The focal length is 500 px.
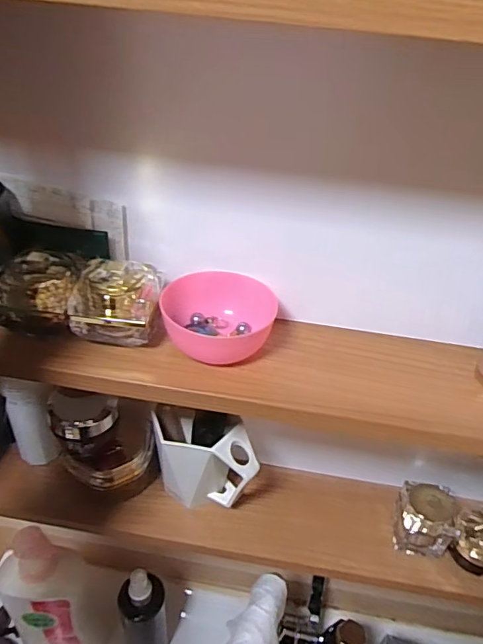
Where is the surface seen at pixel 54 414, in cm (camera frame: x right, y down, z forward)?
(-16.5, 8.2, 44.0)

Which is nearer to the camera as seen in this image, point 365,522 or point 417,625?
point 365,522

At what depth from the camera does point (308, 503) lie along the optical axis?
51.6 centimetres

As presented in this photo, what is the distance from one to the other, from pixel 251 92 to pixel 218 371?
0.201 metres

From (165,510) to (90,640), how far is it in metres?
0.356

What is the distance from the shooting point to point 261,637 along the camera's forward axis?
515 mm

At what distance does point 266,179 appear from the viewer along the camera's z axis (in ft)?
1.293

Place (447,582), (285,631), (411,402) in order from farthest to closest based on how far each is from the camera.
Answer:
(285,631), (447,582), (411,402)

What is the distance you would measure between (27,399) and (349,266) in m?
0.318

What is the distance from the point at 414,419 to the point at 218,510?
0.778 feet

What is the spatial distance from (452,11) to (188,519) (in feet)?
1.461

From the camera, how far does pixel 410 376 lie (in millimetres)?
381

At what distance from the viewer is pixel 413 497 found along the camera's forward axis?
473mm

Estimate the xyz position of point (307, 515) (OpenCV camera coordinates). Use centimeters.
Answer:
(6.7, 19.6, 50.6)

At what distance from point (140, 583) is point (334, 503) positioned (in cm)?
25.9

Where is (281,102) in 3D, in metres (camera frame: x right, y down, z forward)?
(0.029, -0.159, 0.362)

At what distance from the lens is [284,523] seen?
49.5 centimetres

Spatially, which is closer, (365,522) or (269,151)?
(269,151)

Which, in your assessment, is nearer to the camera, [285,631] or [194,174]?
[194,174]

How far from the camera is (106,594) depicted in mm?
715

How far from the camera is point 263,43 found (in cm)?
33.3

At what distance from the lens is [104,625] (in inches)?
27.89

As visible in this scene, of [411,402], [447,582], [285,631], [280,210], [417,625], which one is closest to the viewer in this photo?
[411,402]
